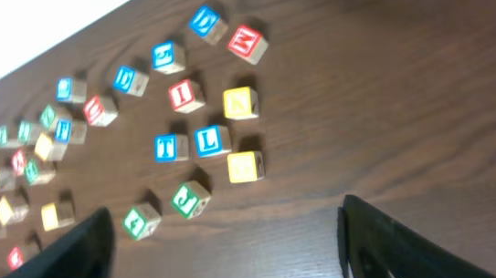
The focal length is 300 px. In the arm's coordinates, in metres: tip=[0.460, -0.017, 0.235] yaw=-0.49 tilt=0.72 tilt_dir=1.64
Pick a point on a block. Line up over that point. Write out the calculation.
Block: pixel (247, 45)
Spot straight below the gripper: (315, 185)
Offset right in the picture ≈ -0.061 m
Offset up in the picture ≈ 0.151 m
Picture right, in the arm's axes = (cos(yaw), sin(yaw)) = (cos(-0.49), sin(-0.49)) = (0.882, -0.471)
Picture up, in the arm's axes = (-sin(yaw), cos(yaw)) = (0.471, 0.882)
Move = offset right * picture right + offset up * picture up = -0.061 * (0.882, -0.471) + 0.151 * (0.471, 0.882) = (0.017, 0.162) m
New position = tip + move = (0.460, -0.017) + (0.017, 0.162) = (0.477, 0.145) m
Distance to move = sqrt(0.017^2 + 0.162^2) = 0.163 m
Lined up before moving (within 0.02 m)? 0.163 >= 0.02, so no
